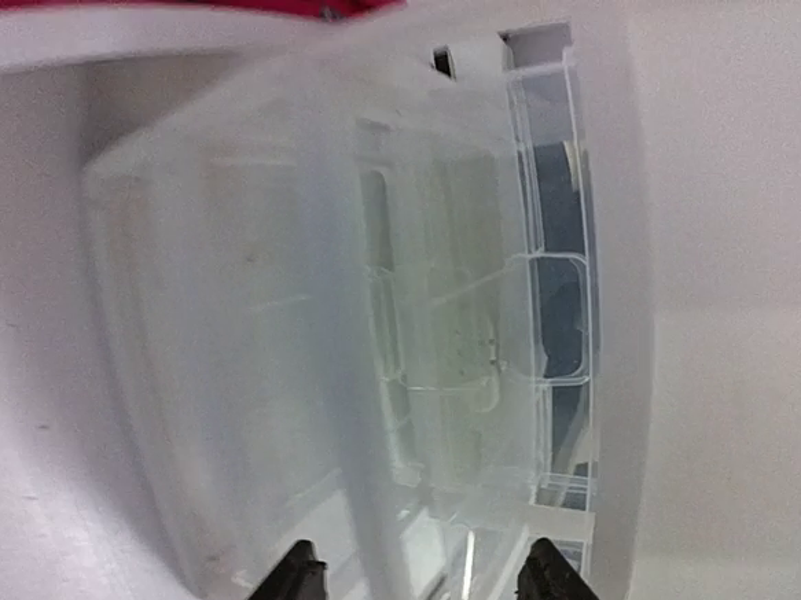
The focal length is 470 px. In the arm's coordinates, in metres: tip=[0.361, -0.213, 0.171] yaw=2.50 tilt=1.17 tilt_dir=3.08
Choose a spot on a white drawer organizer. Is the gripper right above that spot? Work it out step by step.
White drawer organizer: at (269, 398)
Where the gripper would land: (96, 456)
Gap right in the image: about 0.113 m
Gap up in the image: about 0.023 m
Image right, in the arm's axes = (cos(yaw), sin(yaw)) = (cos(2.50), sin(2.50)) = (-0.801, 0.598)
Image up, in the arm's axes = (-sin(yaw), cos(yaw)) = (-0.598, -0.801)
Move = gap right * image right + gap up * image up = 0.113 * (-0.801, 0.598) + 0.023 * (-0.598, -0.801) = (-0.104, 0.049) m
Target = tip + move = (0.361, -0.213) + (-0.104, 0.049) = (0.257, -0.164) m
Length of the move = sqrt((-0.104)^2 + 0.049^2) = 0.115 m
Lined up (within 0.02 m)? 0.115 >= 0.02, so no
